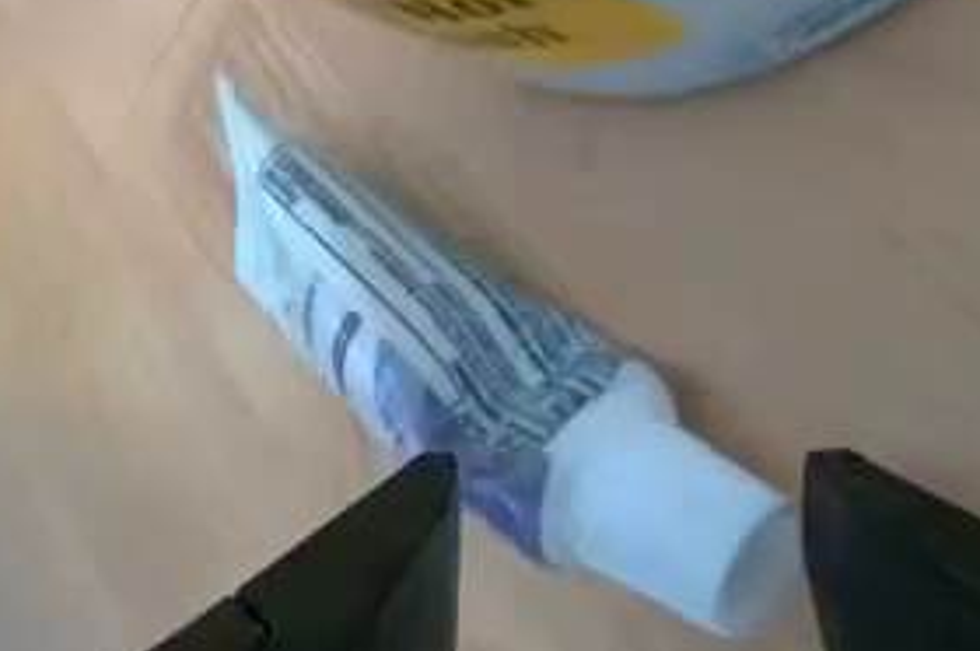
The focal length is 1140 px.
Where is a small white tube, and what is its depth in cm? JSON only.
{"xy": [460, 390], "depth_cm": 13.9}
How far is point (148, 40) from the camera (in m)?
0.205
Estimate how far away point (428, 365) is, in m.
0.142
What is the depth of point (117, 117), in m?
0.209
